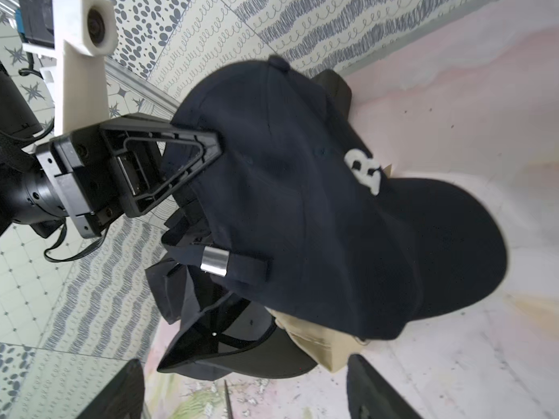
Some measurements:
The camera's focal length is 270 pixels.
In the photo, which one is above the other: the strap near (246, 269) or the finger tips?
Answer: the strap near (246, 269)
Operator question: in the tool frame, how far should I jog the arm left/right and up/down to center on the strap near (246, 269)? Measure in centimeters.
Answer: right: 0.2 cm and down: 2.4 cm
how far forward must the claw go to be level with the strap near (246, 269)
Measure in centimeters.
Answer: ~8.6 cm
